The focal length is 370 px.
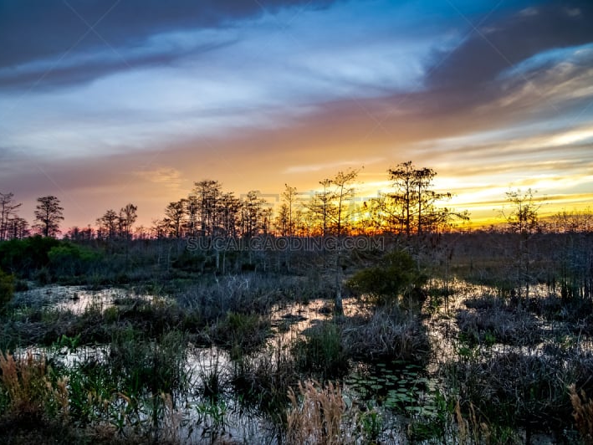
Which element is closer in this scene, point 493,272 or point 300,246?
point 493,272

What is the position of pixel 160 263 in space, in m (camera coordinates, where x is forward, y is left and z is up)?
(32.64, 12.15, -3.63)

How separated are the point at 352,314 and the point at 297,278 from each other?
885cm

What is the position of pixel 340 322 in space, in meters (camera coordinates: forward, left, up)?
(11.13, -1.32, -3.00)

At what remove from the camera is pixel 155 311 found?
38.4 ft

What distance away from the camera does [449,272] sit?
25.3 meters

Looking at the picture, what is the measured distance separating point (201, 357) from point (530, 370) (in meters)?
6.71

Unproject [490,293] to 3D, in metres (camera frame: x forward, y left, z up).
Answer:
(17.01, -8.74, -3.20)

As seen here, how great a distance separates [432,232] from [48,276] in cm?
2423

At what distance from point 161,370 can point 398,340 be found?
5.51 meters

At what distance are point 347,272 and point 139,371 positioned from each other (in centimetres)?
1997

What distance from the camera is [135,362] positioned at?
7.04 metres

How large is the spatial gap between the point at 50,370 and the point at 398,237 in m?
13.9

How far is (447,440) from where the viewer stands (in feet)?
16.8

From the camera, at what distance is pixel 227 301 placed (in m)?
13.0

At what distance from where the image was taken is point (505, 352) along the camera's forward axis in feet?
26.1

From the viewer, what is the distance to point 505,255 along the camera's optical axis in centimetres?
2225

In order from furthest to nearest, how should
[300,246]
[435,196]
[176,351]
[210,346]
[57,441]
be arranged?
1. [300,246]
2. [435,196]
3. [210,346]
4. [176,351]
5. [57,441]

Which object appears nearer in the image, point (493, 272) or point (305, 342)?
point (305, 342)

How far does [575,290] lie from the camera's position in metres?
14.7

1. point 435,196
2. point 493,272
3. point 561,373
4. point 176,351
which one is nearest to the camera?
point 561,373

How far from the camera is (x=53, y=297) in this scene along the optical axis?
16551 millimetres

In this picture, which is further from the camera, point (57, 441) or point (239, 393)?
point (239, 393)
